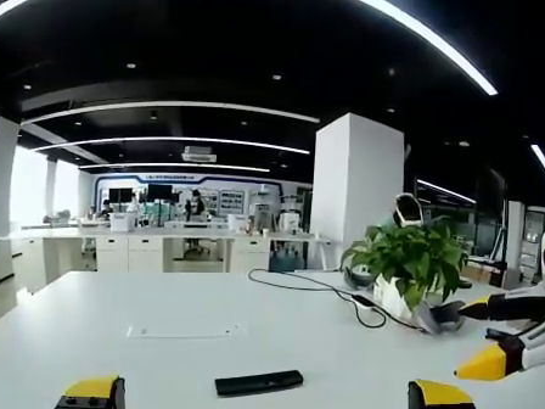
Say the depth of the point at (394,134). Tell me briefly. Looks like 3.30 metres.
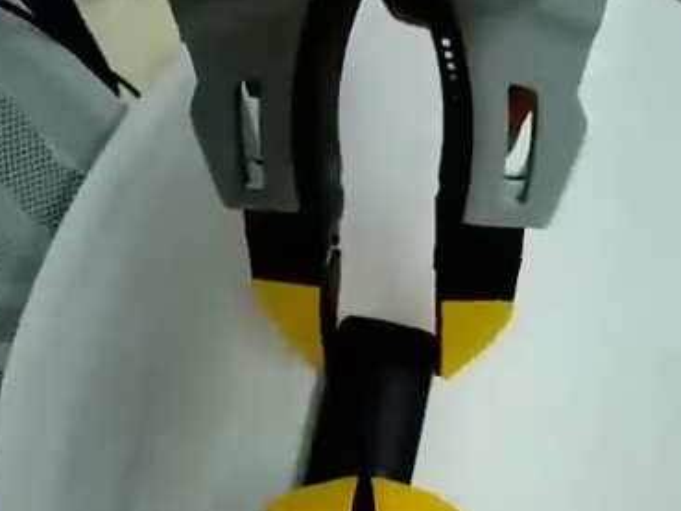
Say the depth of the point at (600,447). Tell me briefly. Looks like 0.13 metres.
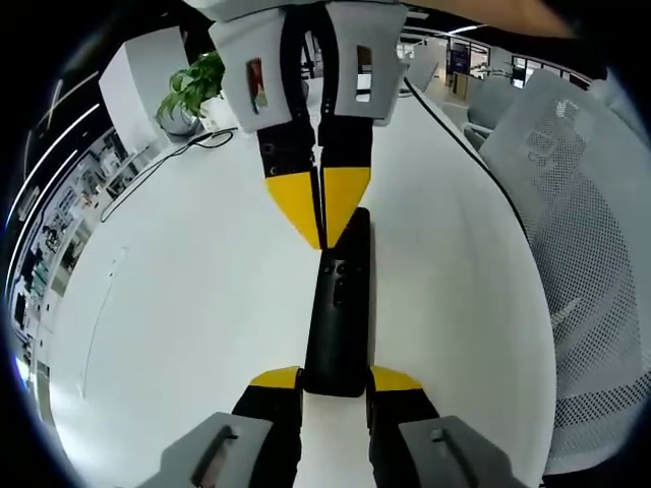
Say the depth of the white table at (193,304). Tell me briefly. Looks like 0.17 metres.
